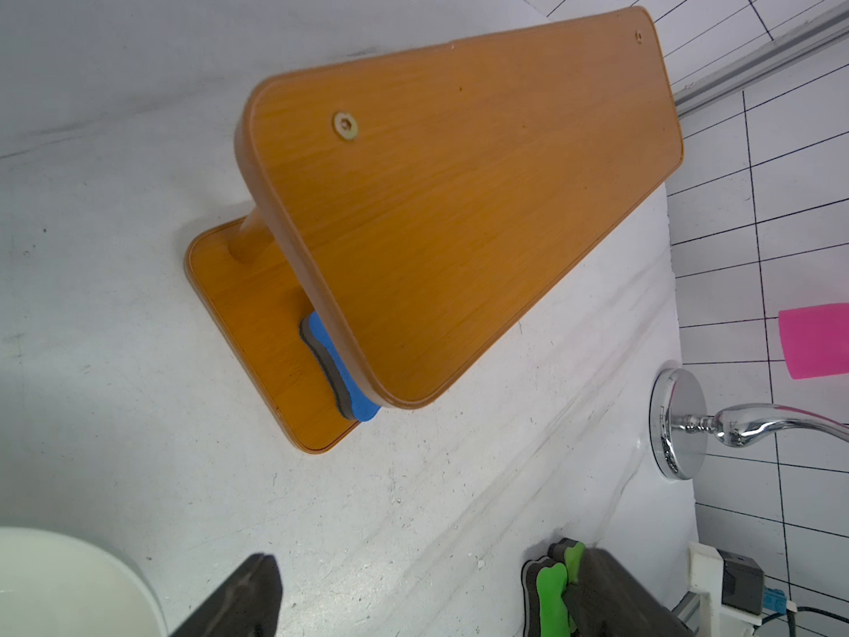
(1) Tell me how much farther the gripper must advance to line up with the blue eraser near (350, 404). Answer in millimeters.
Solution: 133 millimeters.
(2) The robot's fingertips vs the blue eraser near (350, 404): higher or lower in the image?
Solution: Lower.
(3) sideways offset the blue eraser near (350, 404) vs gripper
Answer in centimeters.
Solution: Left: 4.1 centimeters.
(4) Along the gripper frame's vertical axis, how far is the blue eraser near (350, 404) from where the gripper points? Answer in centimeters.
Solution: Down: 4.7 centimeters.
